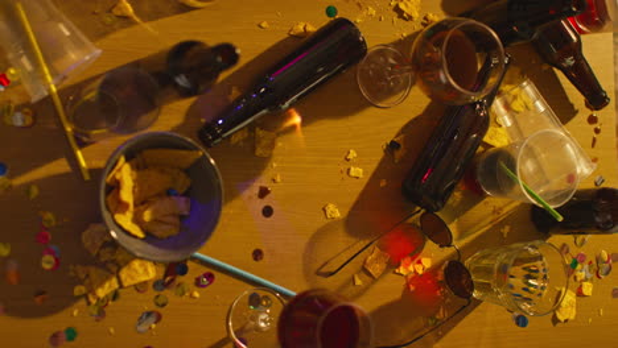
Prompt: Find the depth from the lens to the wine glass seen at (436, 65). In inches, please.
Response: Somewhere near 31.4 in.

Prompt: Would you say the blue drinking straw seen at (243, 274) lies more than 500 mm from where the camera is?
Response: Yes

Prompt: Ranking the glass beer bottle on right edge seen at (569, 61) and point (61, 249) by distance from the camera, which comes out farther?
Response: The glass beer bottle on right edge seen at (569, 61), by depth.

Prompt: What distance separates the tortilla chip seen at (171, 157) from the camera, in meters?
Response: Depth: 0.776 m.

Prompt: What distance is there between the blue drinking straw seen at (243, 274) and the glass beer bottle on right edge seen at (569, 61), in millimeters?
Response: Roughly 518 mm in a straight line.

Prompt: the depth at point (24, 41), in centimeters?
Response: Maybe 78.0 cm.

